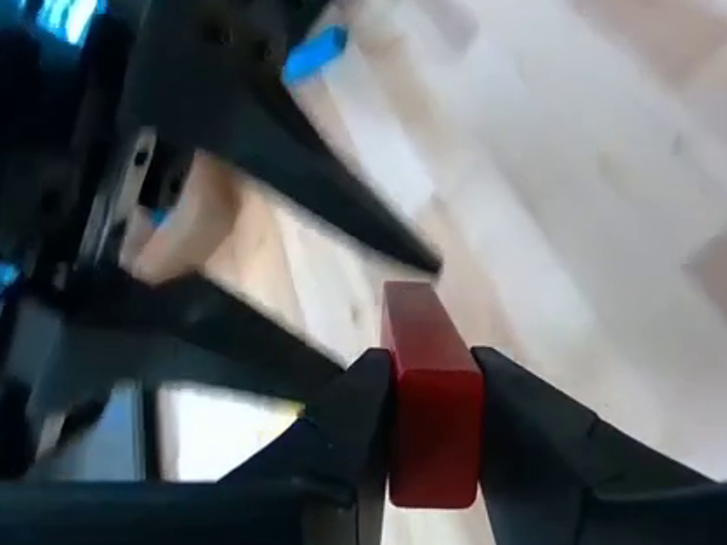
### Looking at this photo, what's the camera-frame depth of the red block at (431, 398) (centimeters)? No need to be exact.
9 centimeters

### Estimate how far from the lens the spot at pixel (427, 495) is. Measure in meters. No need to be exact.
0.09 meters

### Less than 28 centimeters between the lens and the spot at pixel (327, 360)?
yes

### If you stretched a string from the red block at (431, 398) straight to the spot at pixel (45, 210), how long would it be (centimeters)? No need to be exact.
11 centimeters

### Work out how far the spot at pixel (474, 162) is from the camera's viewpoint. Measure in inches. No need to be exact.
15 inches

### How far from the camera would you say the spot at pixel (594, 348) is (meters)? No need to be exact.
0.28 meters

